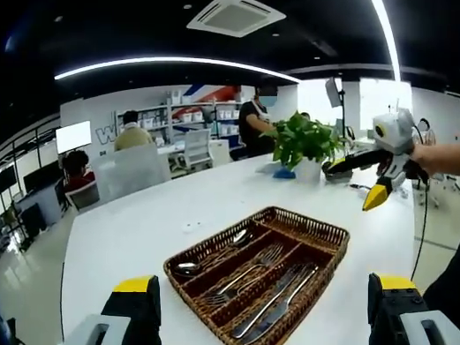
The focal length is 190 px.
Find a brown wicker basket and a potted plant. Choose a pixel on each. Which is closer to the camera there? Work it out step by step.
Brown wicker basket: pixel (224, 266), depth ≈ 35.1 cm
Potted plant: pixel (305, 142), depth ≈ 77.4 cm
Depths: 35.1 < 77.4
Answer: brown wicker basket
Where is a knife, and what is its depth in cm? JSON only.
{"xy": [281, 308], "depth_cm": 27.7}
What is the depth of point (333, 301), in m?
0.29
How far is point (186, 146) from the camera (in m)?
2.55
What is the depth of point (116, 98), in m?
3.08
